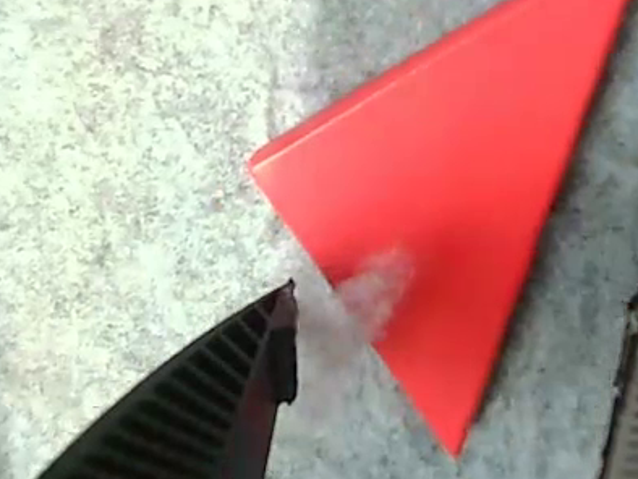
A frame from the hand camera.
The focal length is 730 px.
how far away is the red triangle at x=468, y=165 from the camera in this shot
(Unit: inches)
Around 4.6 inches
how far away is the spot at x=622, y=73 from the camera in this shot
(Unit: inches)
Around 4.4 inches
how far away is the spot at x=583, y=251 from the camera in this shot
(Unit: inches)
Around 5.0 inches
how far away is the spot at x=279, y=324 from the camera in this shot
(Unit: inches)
Around 4.6 inches
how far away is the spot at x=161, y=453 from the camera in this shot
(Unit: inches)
Around 3.6 inches
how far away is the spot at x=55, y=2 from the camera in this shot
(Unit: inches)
Around 4.8 inches
